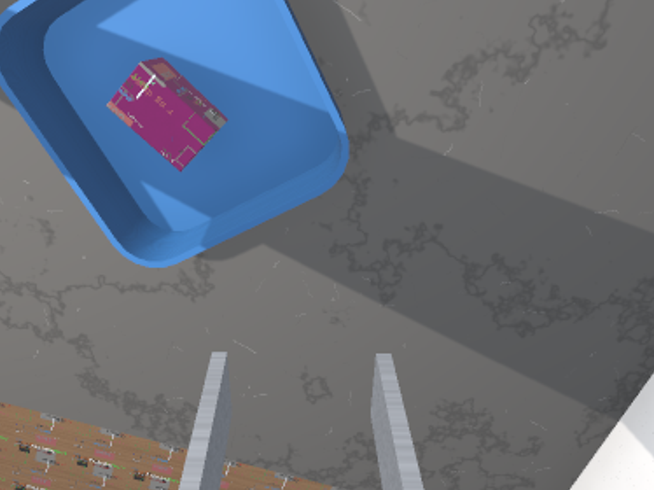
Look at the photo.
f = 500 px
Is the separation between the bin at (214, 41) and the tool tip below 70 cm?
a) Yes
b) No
a
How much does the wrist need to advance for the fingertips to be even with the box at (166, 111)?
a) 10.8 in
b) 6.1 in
a
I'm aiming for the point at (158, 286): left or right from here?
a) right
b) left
b
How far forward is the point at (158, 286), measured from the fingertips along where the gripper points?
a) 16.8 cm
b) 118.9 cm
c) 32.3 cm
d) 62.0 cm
c
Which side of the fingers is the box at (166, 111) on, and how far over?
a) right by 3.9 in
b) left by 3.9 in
b
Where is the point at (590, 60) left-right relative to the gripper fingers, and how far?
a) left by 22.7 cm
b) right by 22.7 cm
b
